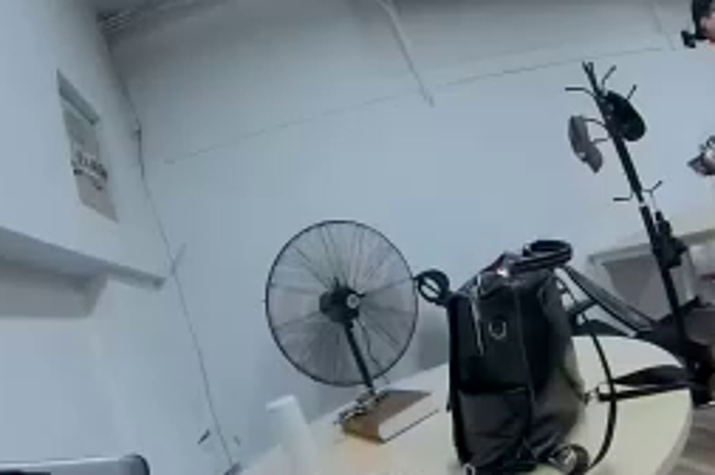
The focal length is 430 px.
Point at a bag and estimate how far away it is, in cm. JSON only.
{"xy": [512, 385], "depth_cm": 55.4}
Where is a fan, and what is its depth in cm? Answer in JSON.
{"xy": [343, 286], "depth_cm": 199.7}
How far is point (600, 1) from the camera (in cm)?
307.9
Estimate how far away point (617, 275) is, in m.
2.774
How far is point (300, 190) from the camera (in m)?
2.346
